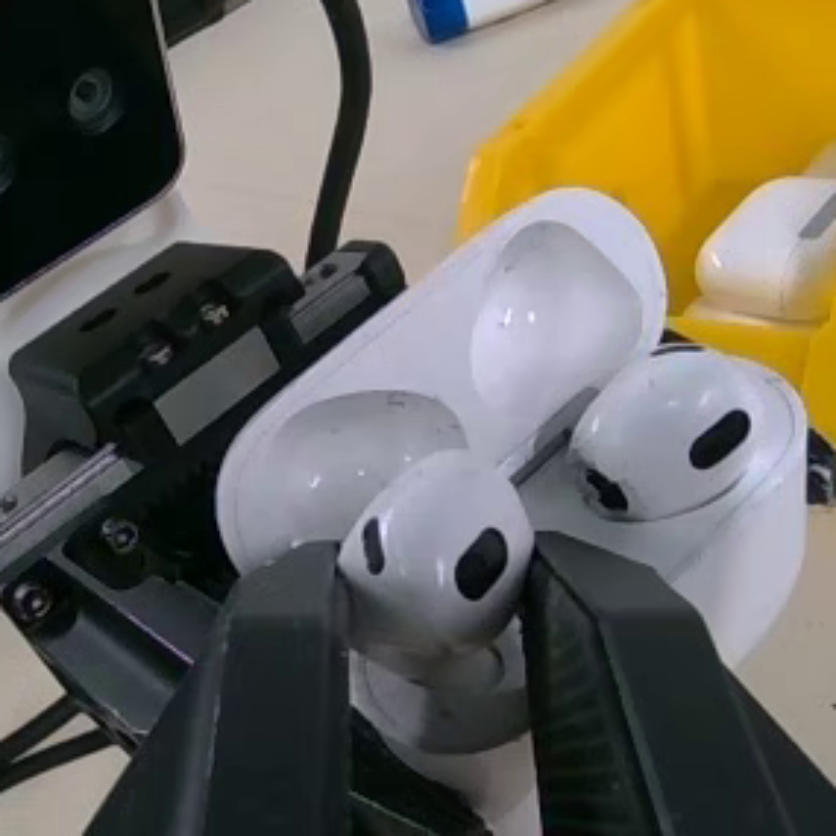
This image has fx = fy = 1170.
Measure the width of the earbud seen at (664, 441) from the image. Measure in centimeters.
1.8
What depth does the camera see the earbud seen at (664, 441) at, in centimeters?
11.8
